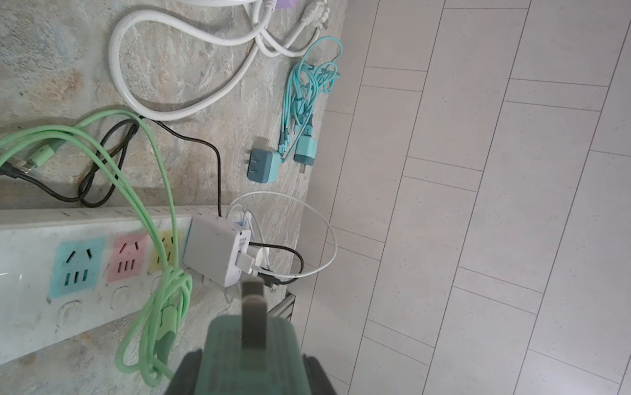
the point at x=472, y=87 to the point at x=161, y=56 depth separation ... 0.441 meters
the point at x=11, y=115 or the point at x=145, y=171 in front ... the point at x=11, y=115
d(the point at x=608, y=131, the point at x=472, y=87) ... 0.203 meters
range to the point at x=115, y=119 ... 0.220 meters
the point at x=608, y=131 depth from viewpoint ... 0.645 meters
the point at x=164, y=173 distance to camera ... 0.263 meters
distance the point at x=115, y=119 to the point at x=145, y=171 ... 0.054 meters
